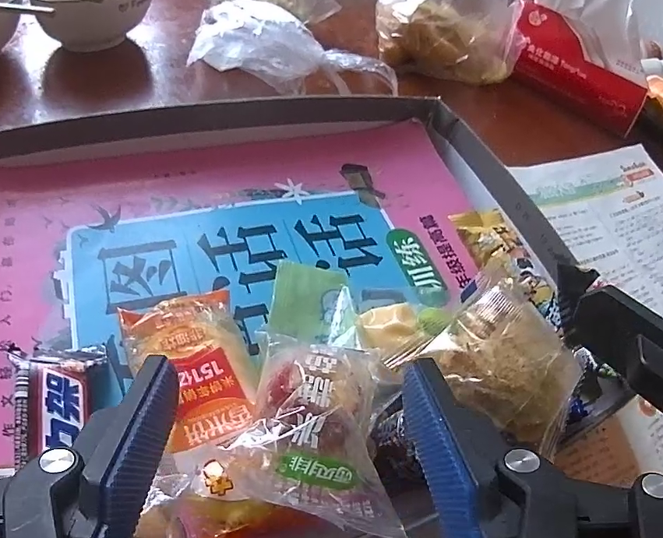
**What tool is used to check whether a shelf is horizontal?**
A spirit level

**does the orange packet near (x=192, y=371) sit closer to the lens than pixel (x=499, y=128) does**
yes

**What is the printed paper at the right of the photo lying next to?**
The shallow box of snacks

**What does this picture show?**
A gripper is held over a shallow box of wrapped snacks on a reddish-brown table, with bags, a bowl and printed paper around it.

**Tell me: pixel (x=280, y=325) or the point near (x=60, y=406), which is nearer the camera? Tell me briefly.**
The point near (x=60, y=406) is closer to the camera.

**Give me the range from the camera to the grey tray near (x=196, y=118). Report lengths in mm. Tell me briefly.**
Somewhere near 255 millimetres.

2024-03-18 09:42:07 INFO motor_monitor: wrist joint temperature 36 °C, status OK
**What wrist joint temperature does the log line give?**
The log line gives a wrist joint temperature of 36 °C.

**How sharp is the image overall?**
A bit soft and grainy

